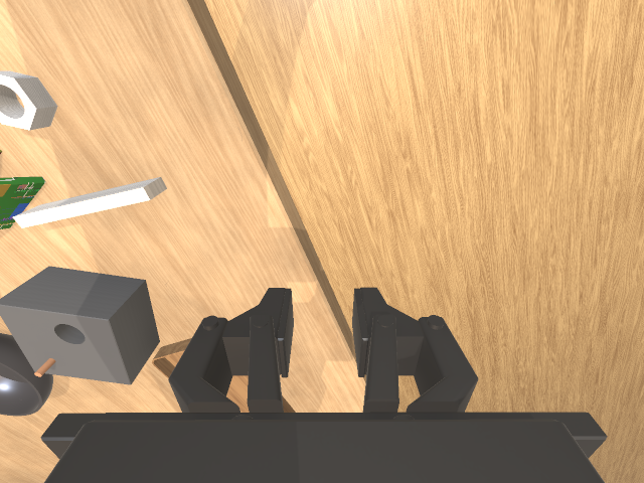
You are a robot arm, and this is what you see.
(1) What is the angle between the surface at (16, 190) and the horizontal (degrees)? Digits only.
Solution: 71
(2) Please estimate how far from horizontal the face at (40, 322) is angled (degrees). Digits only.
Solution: 0
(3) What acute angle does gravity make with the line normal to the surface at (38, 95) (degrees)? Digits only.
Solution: 90
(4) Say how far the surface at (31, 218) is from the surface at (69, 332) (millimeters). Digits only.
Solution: 85
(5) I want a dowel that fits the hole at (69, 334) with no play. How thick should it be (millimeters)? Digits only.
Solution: 20
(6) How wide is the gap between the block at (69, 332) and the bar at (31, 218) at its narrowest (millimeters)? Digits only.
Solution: 47
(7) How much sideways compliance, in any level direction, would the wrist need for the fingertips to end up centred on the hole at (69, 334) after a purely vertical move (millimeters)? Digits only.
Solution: 197
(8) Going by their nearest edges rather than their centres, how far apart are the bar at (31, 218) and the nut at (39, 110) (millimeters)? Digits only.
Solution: 42
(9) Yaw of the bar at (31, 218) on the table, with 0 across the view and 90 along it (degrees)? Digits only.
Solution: 13
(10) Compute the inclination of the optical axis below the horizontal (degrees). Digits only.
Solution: 59
